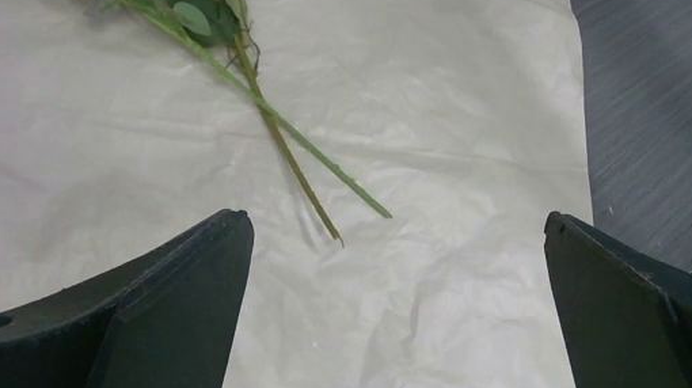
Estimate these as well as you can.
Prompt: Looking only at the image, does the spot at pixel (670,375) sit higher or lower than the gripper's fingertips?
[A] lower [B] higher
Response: A

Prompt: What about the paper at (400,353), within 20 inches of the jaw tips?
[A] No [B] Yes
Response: B

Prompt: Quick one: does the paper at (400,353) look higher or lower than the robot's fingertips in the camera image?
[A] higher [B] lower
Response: B

